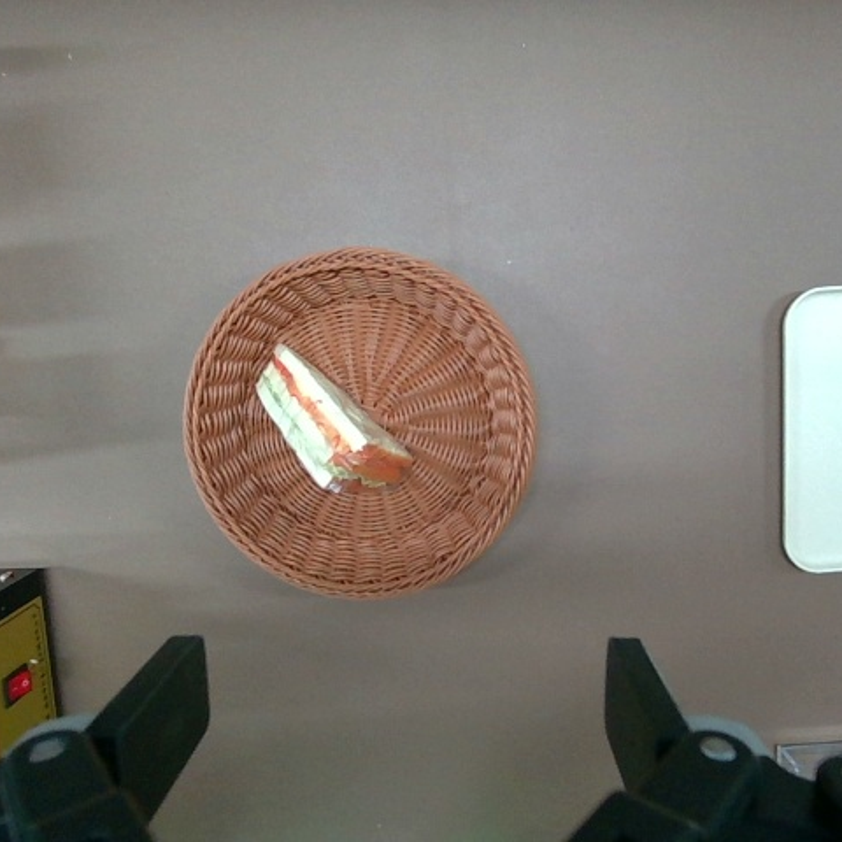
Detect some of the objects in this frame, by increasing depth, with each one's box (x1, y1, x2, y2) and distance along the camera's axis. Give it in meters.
wrapped sandwich: [256, 344, 412, 491]; 0.497 m
brown wicker basket: [184, 247, 535, 598]; 0.596 m

